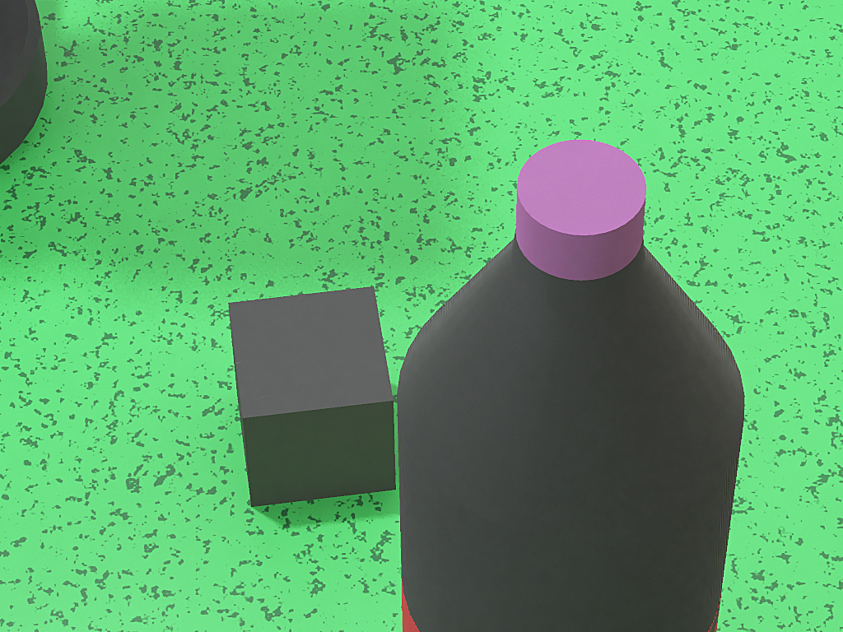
The camera sees the surface at <716, 619> at a depth of 76.3 centimeters.
Of the bottle at <568, 426> and the cube at <314, 396>, the camera is closer to the bottle.
The range from the camera to the surface at <463, 455> is 68.1 centimeters.
Of the surface at <775, 600> and the surface at <538, 326>, the one in front from the camera's view is the surface at <538, 326>.
